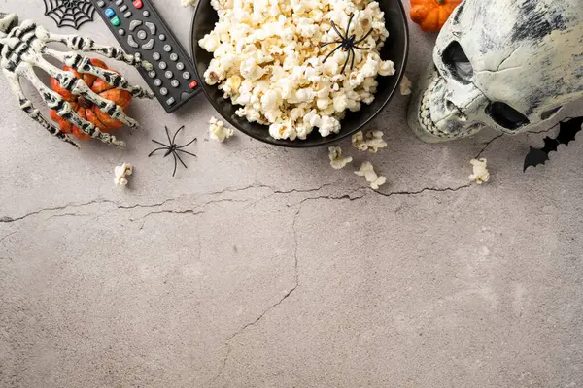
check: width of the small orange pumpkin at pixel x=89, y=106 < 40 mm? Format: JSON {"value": false}
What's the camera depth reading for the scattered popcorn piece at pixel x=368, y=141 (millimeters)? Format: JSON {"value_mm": 838}
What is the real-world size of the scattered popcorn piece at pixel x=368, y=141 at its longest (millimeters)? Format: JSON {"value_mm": 36}
